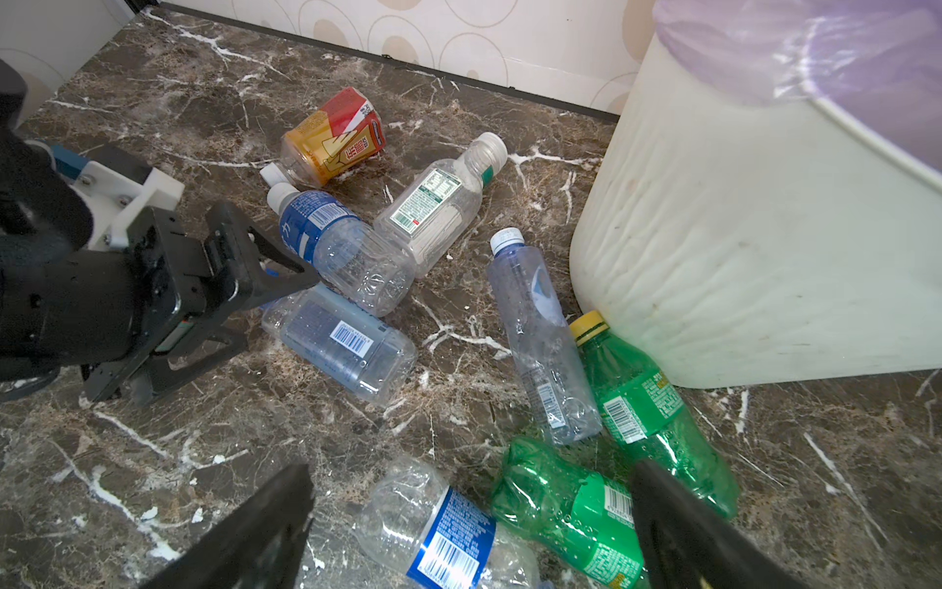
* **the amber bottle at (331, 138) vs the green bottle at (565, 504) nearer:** green bottle
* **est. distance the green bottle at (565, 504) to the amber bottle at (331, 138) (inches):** 14.7
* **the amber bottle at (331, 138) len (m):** 0.122
